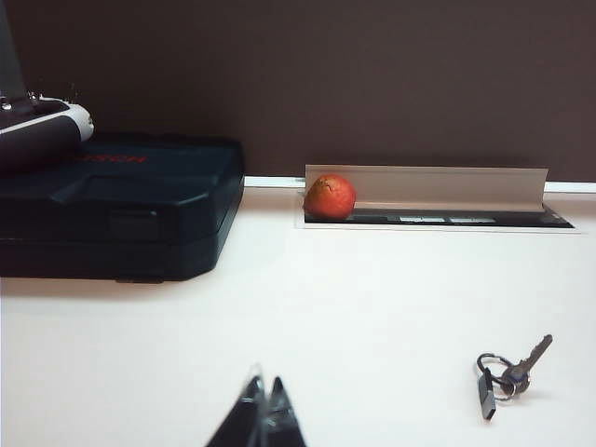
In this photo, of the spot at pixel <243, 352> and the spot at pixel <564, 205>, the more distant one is the spot at pixel <564, 205>.
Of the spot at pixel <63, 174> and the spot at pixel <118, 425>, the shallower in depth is the spot at pixel <118, 425>.
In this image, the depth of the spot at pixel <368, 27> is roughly fifty-nine centimetres.
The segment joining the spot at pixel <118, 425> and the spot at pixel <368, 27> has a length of fifty-five centimetres.
